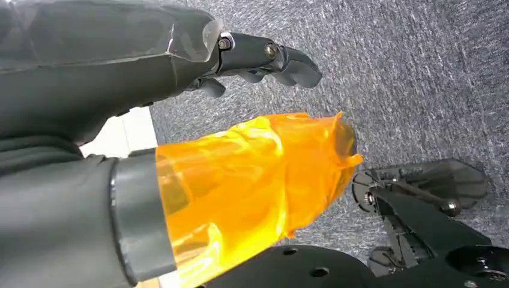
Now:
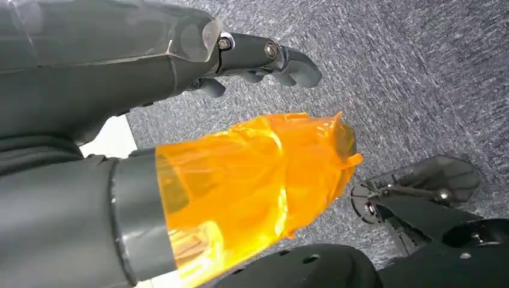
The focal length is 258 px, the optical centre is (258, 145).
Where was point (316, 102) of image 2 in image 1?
[338, 80]
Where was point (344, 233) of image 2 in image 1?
[338, 215]
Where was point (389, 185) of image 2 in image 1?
[394, 180]
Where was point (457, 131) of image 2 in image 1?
[479, 137]
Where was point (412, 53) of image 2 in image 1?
[455, 45]
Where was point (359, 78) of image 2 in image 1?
[389, 62]
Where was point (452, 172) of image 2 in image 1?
[461, 178]
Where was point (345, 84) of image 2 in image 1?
[372, 67]
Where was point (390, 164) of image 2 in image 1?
[400, 157]
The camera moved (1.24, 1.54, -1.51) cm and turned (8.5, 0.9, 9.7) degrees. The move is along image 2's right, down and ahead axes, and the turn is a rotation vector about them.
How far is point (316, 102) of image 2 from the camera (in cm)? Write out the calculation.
Match in image 1: (338, 80)
Lens distortion: small
Corrected for the turn = (338, 80) rotated by (-8.5, -0.9, -9.7) degrees = (323, 108)
Shift in x = 323 - 316 = 7 px, too small to triangulate
Depth ≈ 62.7 cm
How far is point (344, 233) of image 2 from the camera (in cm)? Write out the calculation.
Match in image 1: (338, 215)
Lens distortion: small
Corrected for the turn = (338, 215) rotated by (-8.5, -0.9, -9.7) degrees = (352, 242)
Shift in y = 242 - 233 = 9 px, too small to triangulate
Depth ≈ 62.1 cm
